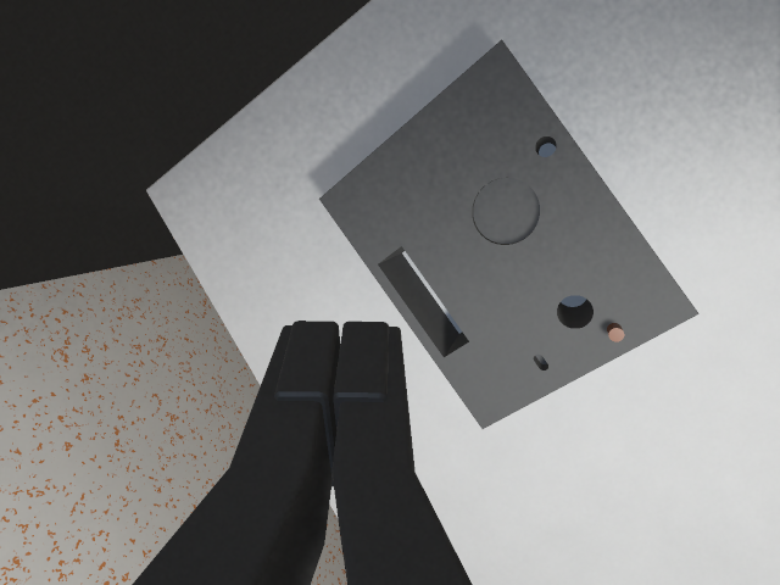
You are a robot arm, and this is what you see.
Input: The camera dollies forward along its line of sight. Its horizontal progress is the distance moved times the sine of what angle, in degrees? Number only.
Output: 22
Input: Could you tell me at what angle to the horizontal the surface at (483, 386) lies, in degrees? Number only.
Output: 0
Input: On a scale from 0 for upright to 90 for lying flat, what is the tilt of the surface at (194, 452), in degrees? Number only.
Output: 0
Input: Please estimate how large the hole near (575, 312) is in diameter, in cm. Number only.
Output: 2
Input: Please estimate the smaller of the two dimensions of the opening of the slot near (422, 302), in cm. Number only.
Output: 2
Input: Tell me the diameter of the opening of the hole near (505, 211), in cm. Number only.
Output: 4
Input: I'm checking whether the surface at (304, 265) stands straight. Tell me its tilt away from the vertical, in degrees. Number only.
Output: 90
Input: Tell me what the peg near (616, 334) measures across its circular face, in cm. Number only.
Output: 1
